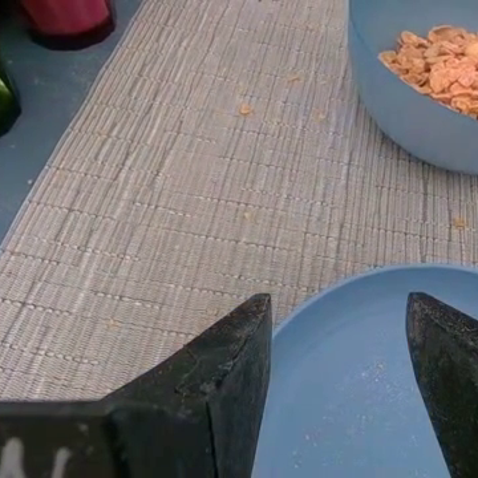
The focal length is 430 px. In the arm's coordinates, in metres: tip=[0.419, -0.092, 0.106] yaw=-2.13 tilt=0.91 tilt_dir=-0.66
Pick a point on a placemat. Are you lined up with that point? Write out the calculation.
Placemat: pixel (276, 174)
Going straight down, the gripper lands at: (301, 397)
Offset right in the picture ≈ -0.014 m
Offset up in the picture ≈ 0.128 m
Picture right, in the arm's axes = (cos(yaw), sin(yaw)) = (cos(-2.13), sin(-2.13)) = (-0.531, -0.848)
Picture up, in the arm's axes = (-sin(yaw), cos(yaw)) = (0.848, -0.531)
Move = offset right × picture right + offset up × picture up = -0.014 × (-0.531, -0.848) + 0.128 × (0.848, -0.531) = (0.116, -0.056) m
New position = tip + move = (0.419, -0.092) + (0.116, -0.056) = (0.535, -0.148) m
Length of the move = √(0.116² + (-0.056)²) = 0.129 m
Lined up (within 0.02 m)? 0.129 ≥ 0.02, so no
